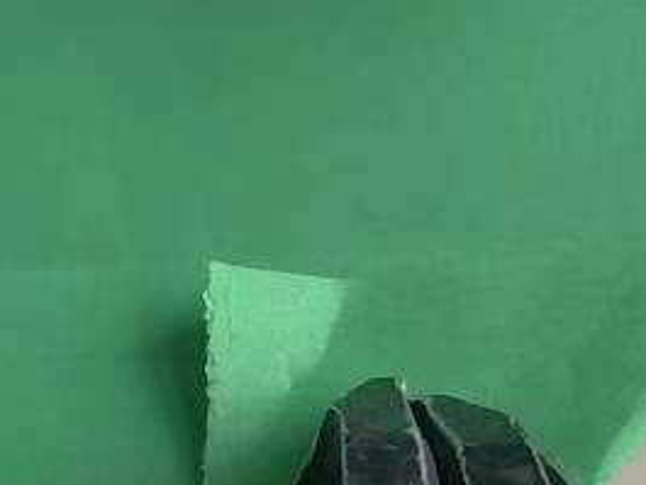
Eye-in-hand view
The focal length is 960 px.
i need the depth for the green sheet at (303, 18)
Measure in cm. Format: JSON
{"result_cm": 13.0}

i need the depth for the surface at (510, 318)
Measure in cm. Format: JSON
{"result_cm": 10.8}

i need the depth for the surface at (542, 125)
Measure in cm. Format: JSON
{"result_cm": 11.8}

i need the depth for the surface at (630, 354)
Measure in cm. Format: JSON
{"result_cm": 10.4}

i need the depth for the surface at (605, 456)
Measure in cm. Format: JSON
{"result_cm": 10.0}

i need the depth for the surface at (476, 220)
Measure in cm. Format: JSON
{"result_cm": 11.5}

